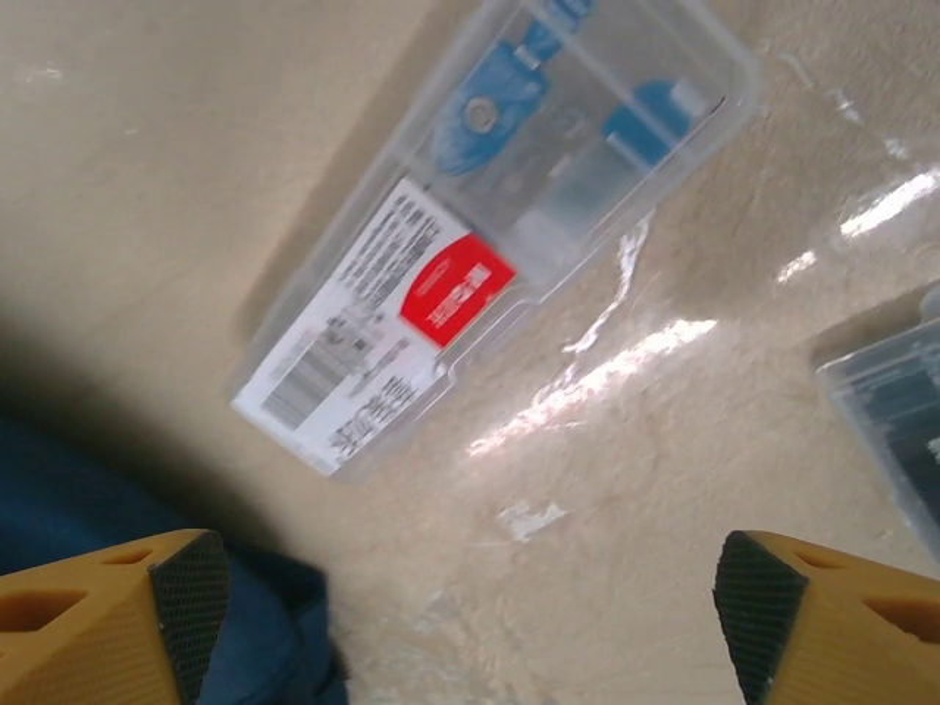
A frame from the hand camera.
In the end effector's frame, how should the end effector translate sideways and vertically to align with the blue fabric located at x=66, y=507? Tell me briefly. Move the gripper 4.5 inches left and 1.4 inches down.
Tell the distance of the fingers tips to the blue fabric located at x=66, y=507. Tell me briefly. That's about 5.2 inches.
